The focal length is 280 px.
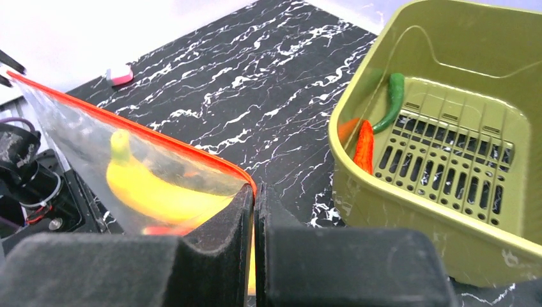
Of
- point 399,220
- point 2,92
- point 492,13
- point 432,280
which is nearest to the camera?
point 432,280

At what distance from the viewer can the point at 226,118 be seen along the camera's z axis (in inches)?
21.40

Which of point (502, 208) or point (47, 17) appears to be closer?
point (502, 208)

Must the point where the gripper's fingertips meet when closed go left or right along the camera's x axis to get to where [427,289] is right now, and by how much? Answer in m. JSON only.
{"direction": "right", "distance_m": 0.025}

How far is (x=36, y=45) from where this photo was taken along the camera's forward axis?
1.894 feet

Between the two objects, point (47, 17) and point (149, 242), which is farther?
point (47, 17)

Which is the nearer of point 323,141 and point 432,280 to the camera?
point 432,280

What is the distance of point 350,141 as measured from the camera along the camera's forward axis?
0.418 m

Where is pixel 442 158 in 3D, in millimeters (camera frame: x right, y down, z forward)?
(273, 3, 438)

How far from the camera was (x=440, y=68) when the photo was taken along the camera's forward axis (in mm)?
502

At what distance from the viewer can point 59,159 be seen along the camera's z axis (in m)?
0.505

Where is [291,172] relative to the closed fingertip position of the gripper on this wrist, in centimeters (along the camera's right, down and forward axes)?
(4.2, 0.9, 31.2)

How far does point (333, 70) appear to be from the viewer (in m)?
0.607

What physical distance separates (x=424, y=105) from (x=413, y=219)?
0.313m

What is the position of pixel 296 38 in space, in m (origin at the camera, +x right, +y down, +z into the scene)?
(0.063, -0.292, 0.686)

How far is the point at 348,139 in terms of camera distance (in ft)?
1.352

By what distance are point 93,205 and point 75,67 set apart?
1.279 ft

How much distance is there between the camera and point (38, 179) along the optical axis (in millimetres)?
417

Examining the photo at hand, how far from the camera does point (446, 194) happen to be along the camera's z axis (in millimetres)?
398

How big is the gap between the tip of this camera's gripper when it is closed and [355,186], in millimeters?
164

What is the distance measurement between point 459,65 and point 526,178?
0.215 metres

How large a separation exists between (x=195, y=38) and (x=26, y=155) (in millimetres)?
475

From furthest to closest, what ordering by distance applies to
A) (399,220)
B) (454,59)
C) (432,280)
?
(454,59) → (399,220) → (432,280)

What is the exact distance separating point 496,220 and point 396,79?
27.2 cm

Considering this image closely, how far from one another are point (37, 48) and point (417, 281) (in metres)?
0.793

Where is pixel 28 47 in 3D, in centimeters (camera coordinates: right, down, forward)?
(-50.6, -22.8, 57.2)

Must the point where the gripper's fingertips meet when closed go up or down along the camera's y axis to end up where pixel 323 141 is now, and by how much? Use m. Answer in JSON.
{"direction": "up", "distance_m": 0.044}
